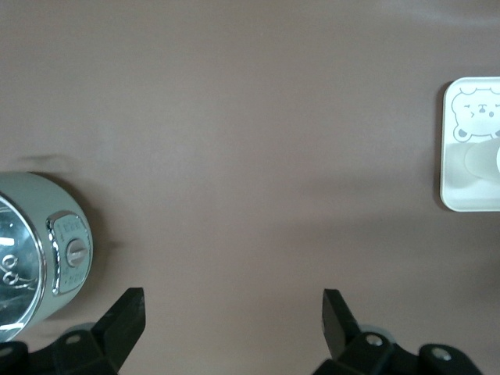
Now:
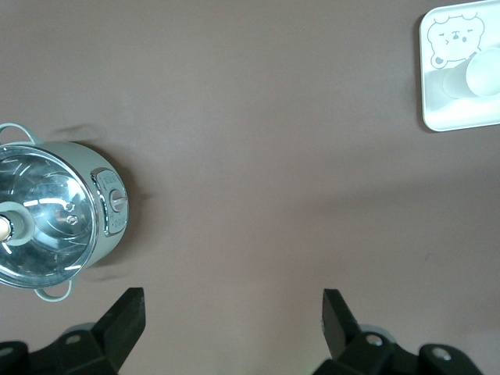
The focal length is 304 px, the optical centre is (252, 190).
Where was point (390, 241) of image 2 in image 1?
[391, 329]
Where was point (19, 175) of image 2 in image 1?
out of view
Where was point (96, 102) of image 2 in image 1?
[73, 132]
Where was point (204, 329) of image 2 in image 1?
out of view
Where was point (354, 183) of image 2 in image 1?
[356, 257]
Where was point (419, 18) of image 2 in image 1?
[444, 85]
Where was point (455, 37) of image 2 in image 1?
[482, 110]
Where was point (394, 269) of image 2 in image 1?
hidden
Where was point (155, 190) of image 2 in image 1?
[127, 238]
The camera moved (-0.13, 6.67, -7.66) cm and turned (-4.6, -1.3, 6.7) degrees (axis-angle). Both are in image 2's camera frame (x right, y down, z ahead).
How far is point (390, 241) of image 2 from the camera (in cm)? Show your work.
Match in image 1: (391, 329)
Lens distortion: small
Corrected for the turn = (391, 329) rotated by (4.6, 1.3, -6.7) degrees = (409, 285)
Parallax in y = 285 - 241 = 44 px
Pixels from centre = 285 - 190 = 95 px
Depth = (focal length * move down - pixels from centre * move ahead) / parallax = (304 * 6.67 - 95 * (-7.66)) / 44 = (2027.68 - (-727.7)) / 44 = 2755.38 / 44 = 62.6 cm
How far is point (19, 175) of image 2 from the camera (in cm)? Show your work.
Match in image 1: out of view, so can't triangulate
Estimated depth ~ 52.7 cm
